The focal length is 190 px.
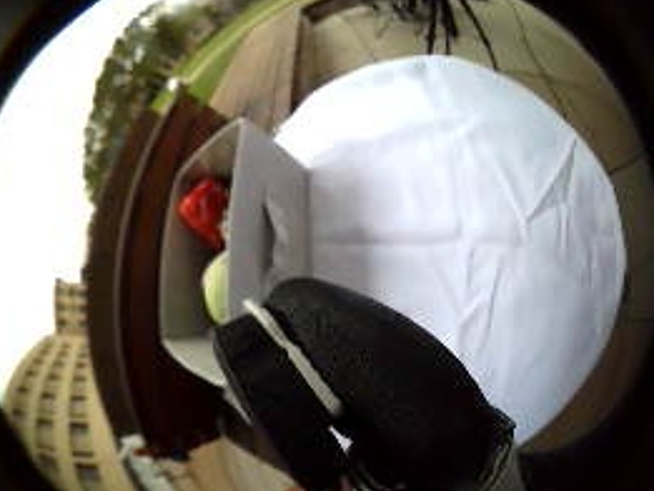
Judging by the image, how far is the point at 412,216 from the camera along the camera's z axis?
24.2cm

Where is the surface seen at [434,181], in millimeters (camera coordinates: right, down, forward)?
(143, -80, 233)

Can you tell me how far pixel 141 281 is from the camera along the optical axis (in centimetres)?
65.9

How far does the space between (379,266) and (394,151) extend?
0.547 feet

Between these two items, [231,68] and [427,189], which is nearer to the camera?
[427,189]

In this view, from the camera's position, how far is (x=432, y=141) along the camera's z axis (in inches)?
9.42

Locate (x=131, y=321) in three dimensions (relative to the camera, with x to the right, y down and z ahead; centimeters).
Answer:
(-88.8, 38.8, 58.1)

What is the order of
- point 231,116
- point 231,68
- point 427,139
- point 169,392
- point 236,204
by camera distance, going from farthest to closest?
point 231,68, point 231,116, point 169,392, point 427,139, point 236,204

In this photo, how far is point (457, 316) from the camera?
0.20m

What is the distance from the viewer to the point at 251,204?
194 mm

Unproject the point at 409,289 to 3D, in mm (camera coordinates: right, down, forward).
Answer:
(101, 53, 230)

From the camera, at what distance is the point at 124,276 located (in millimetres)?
591

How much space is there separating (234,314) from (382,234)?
20.0cm

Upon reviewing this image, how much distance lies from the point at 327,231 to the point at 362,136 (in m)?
0.17

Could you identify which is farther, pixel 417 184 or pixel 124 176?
pixel 124 176

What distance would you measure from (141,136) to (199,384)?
5.415 ft

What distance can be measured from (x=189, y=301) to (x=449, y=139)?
1.653 feet

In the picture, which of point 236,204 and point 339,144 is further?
point 339,144

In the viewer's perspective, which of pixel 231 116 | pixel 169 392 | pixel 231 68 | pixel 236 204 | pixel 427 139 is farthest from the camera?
pixel 231 68

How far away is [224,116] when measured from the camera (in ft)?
3.93

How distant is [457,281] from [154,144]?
142.4 cm

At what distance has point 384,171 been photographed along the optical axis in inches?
10.53

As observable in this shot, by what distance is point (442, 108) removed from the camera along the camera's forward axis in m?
0.23
